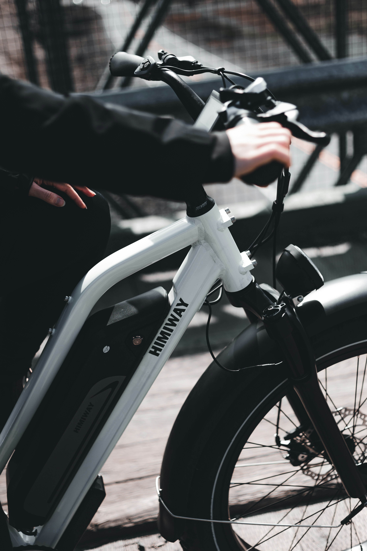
The distance from the camera to the black handlebar grip near (263,174) is 91 cm.
The Euclidean distance from the surface at (347,316) to the down tube near (141,383) measures 36 cm.
The surface at (190,161) lies at a distance from the black handlebar grip near (263,174) of about 10 cm.
From where the picture was taken, the surface at (347,316) is about 111 cm away.
Ranking the black battery pack near (79,404) and the brake lever near (293,124) by depth, the farther comes out as the black battery pack.
